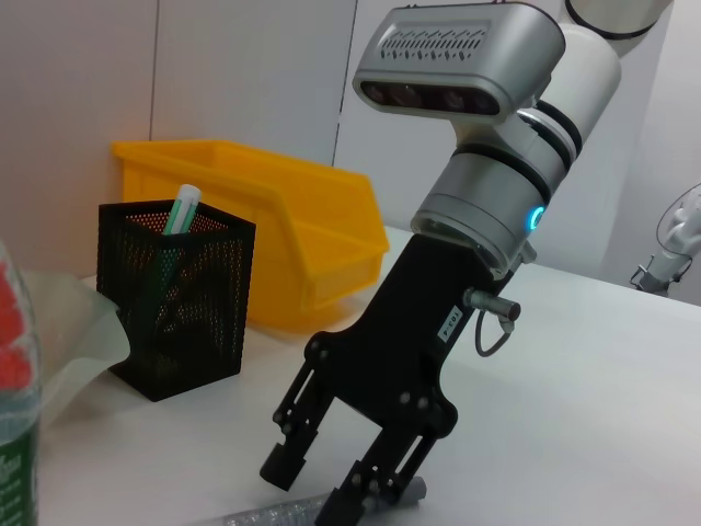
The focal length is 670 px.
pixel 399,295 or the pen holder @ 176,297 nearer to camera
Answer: Pixel 399,295
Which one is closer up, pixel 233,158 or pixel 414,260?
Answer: Pixel 414,260
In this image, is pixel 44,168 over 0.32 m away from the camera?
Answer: Yes
